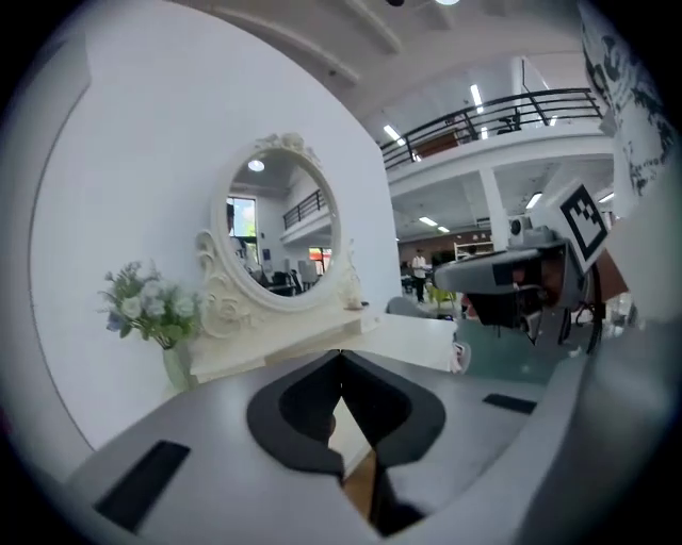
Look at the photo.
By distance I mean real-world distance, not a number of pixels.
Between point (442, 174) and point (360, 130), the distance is 78.6 inches.
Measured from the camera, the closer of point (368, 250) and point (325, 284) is point (325, 284).
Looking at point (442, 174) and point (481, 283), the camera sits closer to point (481, 283).
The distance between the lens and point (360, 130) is 39.6 inches.
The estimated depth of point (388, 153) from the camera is 116.6 inches.
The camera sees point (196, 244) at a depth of 13.9 inches.
